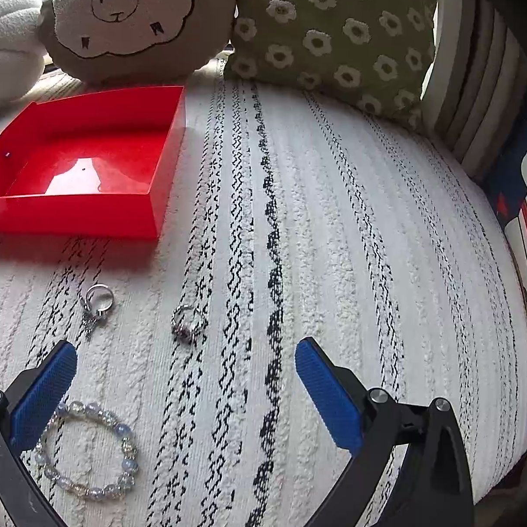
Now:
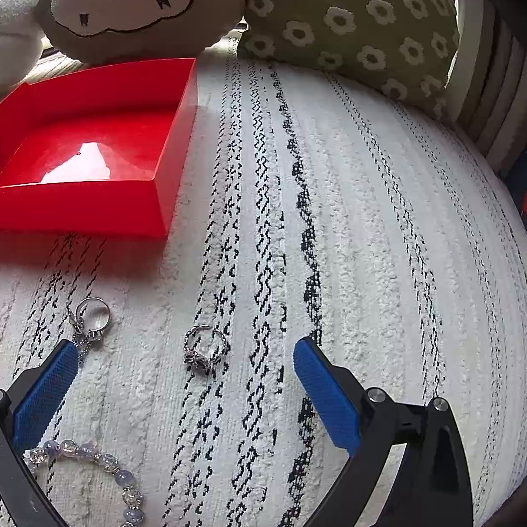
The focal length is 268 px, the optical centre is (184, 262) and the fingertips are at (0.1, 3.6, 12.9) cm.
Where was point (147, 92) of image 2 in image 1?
[142, 115]
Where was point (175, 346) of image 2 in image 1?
[164, 322]
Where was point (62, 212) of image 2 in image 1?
[73, 217]
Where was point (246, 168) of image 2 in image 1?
[224, 182]
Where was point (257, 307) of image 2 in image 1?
[229, 292]
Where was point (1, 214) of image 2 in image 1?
[17, 220]
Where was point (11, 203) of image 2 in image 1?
[27, 211]
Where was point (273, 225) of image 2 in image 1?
[244, 228]
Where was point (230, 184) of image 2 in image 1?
[210, 196]
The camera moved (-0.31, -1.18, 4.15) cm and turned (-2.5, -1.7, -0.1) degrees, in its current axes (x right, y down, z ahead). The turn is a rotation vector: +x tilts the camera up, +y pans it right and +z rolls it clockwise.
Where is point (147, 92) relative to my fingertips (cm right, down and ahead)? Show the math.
Same point in image 1: (142, 115)
Lens distortion: too large to triangulate
Estimated depth ≈ 23.2 cm
Right of the camera ≈ -3.8 cm
Down from the camera ≈ -17.5 cm
From the fingertips = (right, down, depth) - fingertips = (-3.8, -17.5, 23.2) - (0.1, 3.6, 12.9) = (-3.9, -21.1, 10.3) cm
Would closing now pinch that exact spot? no
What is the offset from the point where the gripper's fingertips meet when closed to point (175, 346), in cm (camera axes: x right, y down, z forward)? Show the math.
Same point in image 1: (164, 322)
Lens distortion: small
Without the rotation = (164, 322) rotated by (2.5, 1.7, 0.1) degrees = (172, 310)
Disparity in y = 310 - 346 = -36 px
Pixels from centre = 310 - 262 = 48 px
Depth = (focal length × move down - pixels from centre × move ahead) / disparity = (268 × (-1.18) - 48 × 4.15) / (-36) = (-316.24 - 199.2) / (-36) = -515.44 / (-36) = 14.3 cm
Right of the camera = (x - centre x) × depth / focal length = (175 - 184) × 14.3 / 268 = -0.5 cm
Down from the camera = (y - centre y) × depth / focal length = (346 - 262) × 14.3 / 268 = 4.5 cm
From the fingertips = (right, down, depth) - fingertips = (-0.5, 4.5, 14.3) - (0.1, 3.6, 12.9) = (-0.6, 0.9, 1.4) cm
Would closing now pinch that exact spot? maybe
